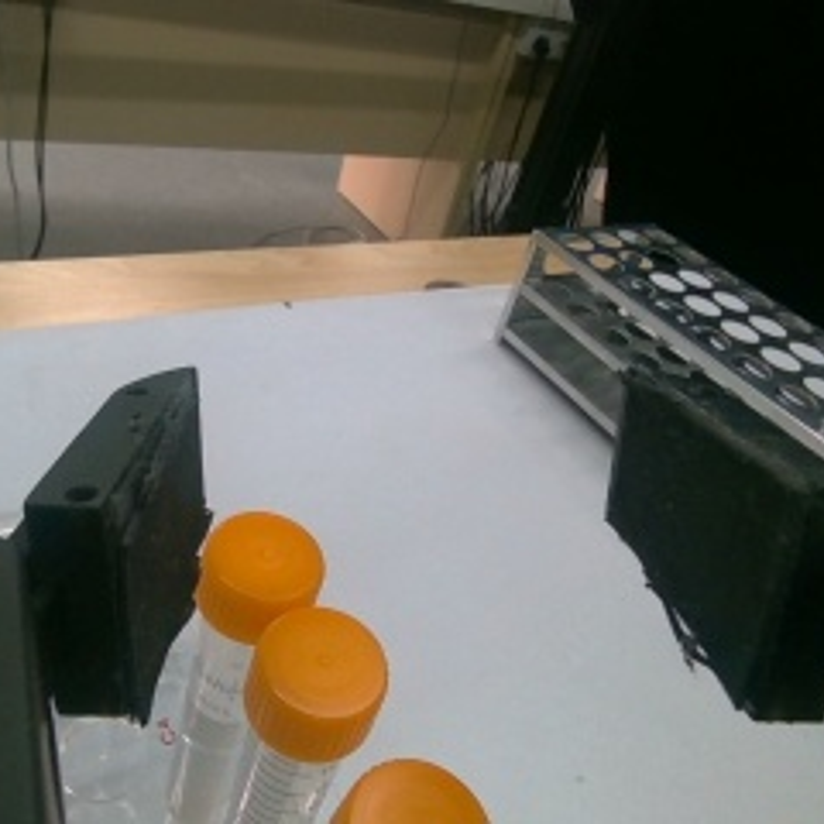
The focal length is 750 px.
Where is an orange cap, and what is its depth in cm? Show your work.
Position in the image: (321, 664)
Edges: (291, 758), (340, 612)
Size in the image = √((340 − 291)² + (758 − 612)²) = 154 px
True size ≈ 2.2 cm
Depth = focal length × true size ÷ size in the image = 750 × 2.2 ÷ 154 = 10.7 cm
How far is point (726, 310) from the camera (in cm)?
37.0
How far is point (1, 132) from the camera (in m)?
1.368
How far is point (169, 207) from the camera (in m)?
2.057
